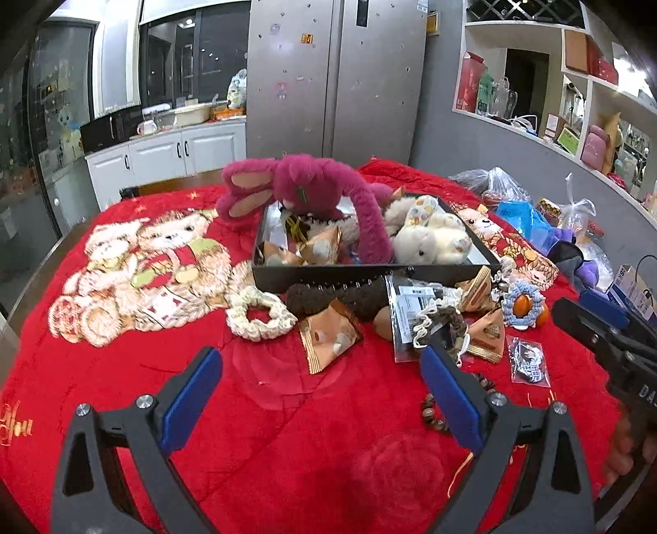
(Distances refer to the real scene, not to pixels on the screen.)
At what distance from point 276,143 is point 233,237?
3.284 feet

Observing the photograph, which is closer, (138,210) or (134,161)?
(138,210)

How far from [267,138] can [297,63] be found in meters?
0.418

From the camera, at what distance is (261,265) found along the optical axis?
24.5 centimetres

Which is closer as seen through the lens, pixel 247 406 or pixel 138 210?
pixel 247 406

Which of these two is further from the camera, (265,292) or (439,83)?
(439,83)

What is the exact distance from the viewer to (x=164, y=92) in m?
1.362

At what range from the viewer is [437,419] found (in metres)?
0.166

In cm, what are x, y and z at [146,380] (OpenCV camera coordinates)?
(-15.9, 9.6, 17.4)

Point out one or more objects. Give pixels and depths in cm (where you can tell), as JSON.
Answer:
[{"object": "blue crochet ring", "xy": [524, 304]}, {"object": "brown hair clip", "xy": [329, 298]}, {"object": "black tray", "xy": [370, 273], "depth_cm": 25.5}, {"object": "cream scrunchie", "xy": [259, 314]}, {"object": "cream plush", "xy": [431, 242], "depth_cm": 26.6}, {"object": "fridge", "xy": [337, 78], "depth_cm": 95.0}]

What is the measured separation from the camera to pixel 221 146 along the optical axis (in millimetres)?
1414

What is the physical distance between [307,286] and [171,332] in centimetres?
14.8

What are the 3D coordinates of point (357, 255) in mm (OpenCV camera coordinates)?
(45, -25, 320)

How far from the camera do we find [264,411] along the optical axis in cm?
17.2

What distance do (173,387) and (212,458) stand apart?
115mm

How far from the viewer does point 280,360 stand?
21.0 centimetres

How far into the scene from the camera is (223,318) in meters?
0.238

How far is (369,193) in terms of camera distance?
0.868 ft
